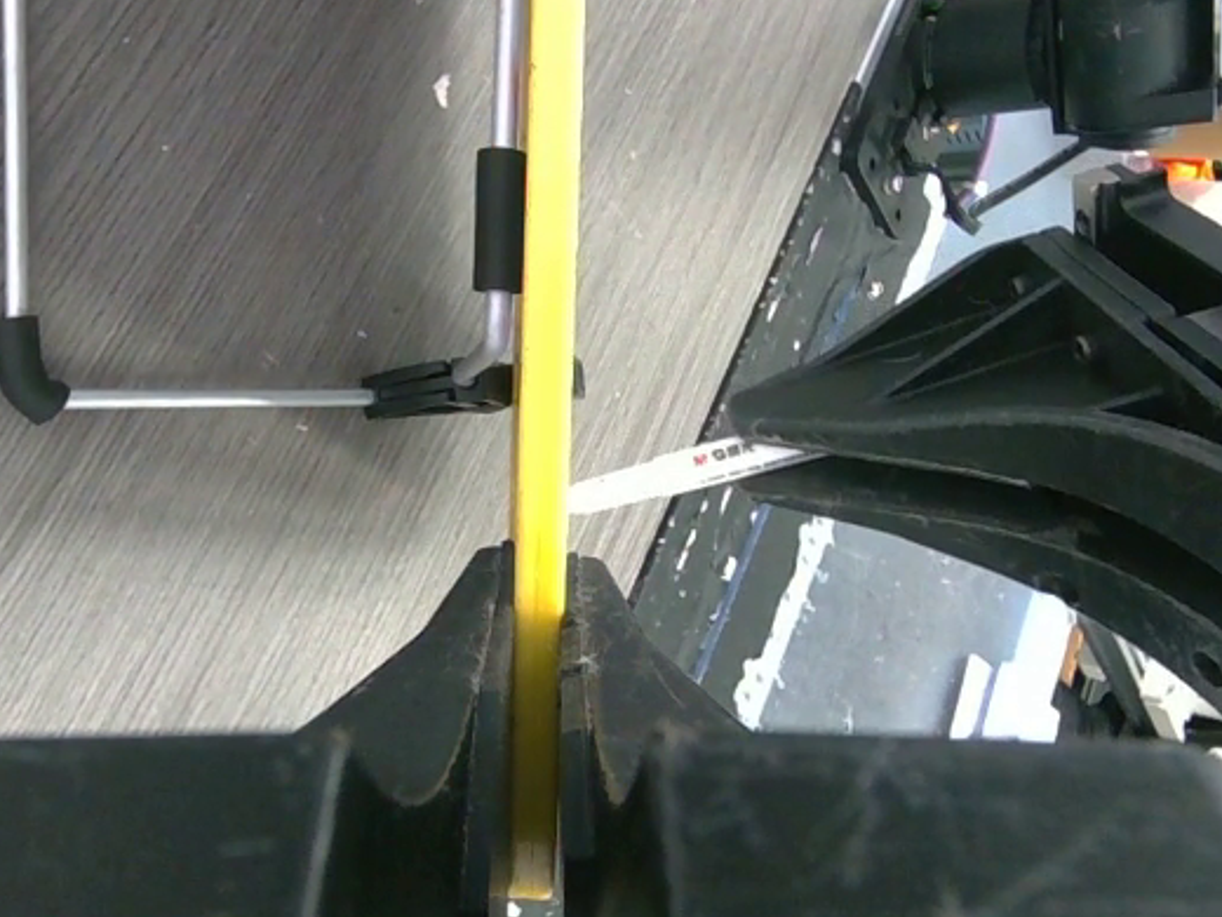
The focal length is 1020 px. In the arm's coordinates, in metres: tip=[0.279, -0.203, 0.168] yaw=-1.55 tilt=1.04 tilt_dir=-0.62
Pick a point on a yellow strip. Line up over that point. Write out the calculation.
Yellow strip: at (544, 356)
Where the gripper would land: (102, 473)
Offset right in the picture: about -0.023 m, ignoring height (the point only appears right of the landing spot because of the viewpoint)
Offset up in the picture: about 0.032 m
Picture right, in the arm's axes = (cos(yaw), sin(yaw)) = (cos(-1.55), sin(-1.55)) = (0.021, -1.000)
Picture up, in the arm's axes = (-sin(yaw), cos(yaw)) = (1.000, 0.021)
Move = offset right * picture right + offset up * picture up = -0.023 * (0.021, -1.000) + 0.032 * (1.000, 0.021) = (0.032, 0.024) m
Goal = tip + move = (0.279, -0.203) + (0.032, 0.024) = (0.311, -0.179) m
Length of the move = sqrt(0.032^2 + 0.024^2) = 0.040 m
Lined up to begin with (within 0.02 m)? 0.040 >= 0.02, so no
